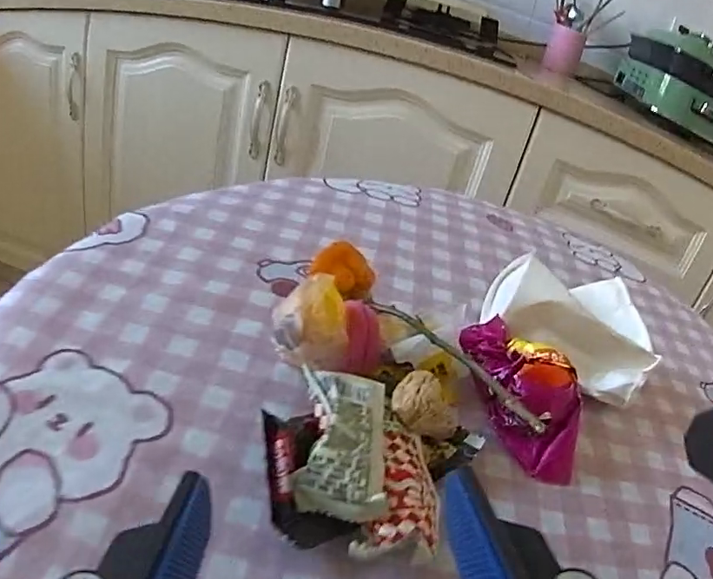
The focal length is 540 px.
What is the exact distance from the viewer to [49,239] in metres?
1.130

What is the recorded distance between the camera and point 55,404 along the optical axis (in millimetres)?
183

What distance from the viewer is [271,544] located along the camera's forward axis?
0.530 ft

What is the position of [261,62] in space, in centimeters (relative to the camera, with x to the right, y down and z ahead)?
(-15.1, -38.2, 82.5)

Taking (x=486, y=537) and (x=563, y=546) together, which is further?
(x=563, y=546)

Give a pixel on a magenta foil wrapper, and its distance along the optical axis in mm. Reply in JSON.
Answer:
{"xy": [530, 397], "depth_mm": 213}

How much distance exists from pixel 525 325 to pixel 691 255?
2.481ft

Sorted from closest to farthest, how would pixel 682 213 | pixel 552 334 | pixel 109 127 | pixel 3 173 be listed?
pixel 552 334 < pixel 682 213 < pixel 109 127 < pixel 3 173

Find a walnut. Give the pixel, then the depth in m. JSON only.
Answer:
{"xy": [425, 405], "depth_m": 0.202}

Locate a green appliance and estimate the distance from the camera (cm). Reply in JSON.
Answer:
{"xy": [686, 84], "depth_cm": 78.3}

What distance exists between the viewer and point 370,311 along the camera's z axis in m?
0.237

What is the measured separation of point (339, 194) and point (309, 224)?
5.9 cm

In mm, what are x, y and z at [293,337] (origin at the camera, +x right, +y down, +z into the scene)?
(-25, 19, 216)

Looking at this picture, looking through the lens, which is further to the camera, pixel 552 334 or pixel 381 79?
pixel 381 79

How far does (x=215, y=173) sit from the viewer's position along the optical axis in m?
0.953

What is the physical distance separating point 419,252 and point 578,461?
174mm

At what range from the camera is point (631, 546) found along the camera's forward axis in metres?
0.192

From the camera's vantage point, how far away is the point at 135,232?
297 millimetres

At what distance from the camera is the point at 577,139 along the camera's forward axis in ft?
2.541

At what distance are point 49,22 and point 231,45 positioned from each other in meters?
0.414
